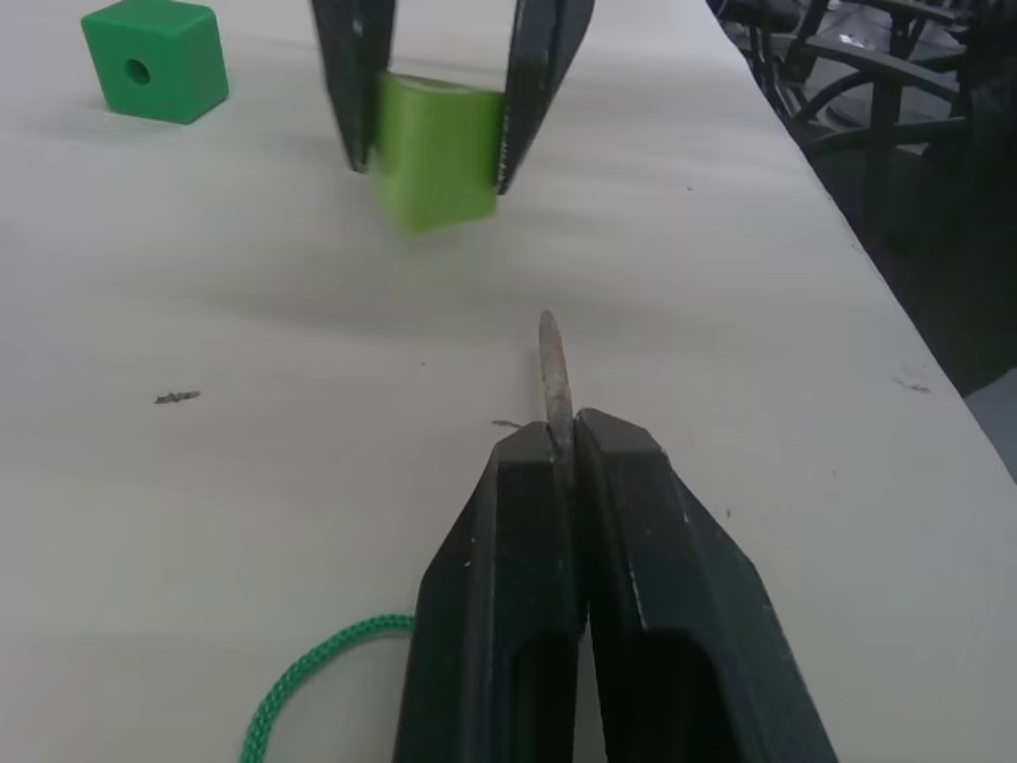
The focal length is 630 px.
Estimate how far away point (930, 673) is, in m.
0.091
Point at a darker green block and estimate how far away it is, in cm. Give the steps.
Pixel: (151, 61)
Edges: (97, 73), (222, 49)
Apparent size = √((222 - 97)² + (73 - 49)²) = 127 px
Real size ≈ 3.9 cm
Distance from the camera = focal length × real size / apparent size = 630 × 3.9 / 127 = 19.3 cm
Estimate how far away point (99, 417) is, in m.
0.110
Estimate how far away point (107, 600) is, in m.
0.086
